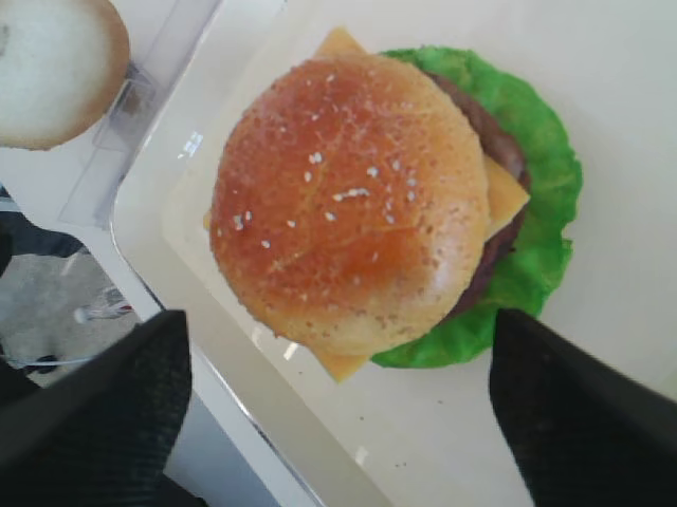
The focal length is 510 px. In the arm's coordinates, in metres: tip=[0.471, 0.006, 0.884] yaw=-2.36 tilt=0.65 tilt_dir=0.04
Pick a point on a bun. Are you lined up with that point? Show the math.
Bun: at (349, 202)
Going straight down, the gripper lands at: (352, 339)
Error right in the image ≈ 0.003 m
Error up in the image ≈ 0.033 m
Image right, in the arm's axes = (cos(yaw), sin(yaw)) = (cos(-2.36), sin(-2.36)) = (-0.710, -0.704)
Image up, in the arm's axes = (-sin(yaw), cos(yaw)) = (0.704, -0.710)
Move = error right × image right + error up × image up = 0.003 × (-0.710, -0.704) + 0.033 × (0.704, -0.710) = (0.021, -0.026) m
Goal = tip + move = (0.471, 0.006) + (0.021, -0.026) = (0.492, -0.020) m
Distance to move = √(0.021² + (-0.026)²) = 0.033 m
Lined up (within 0.02 m)? 0.033 ≥ 0.02, so no
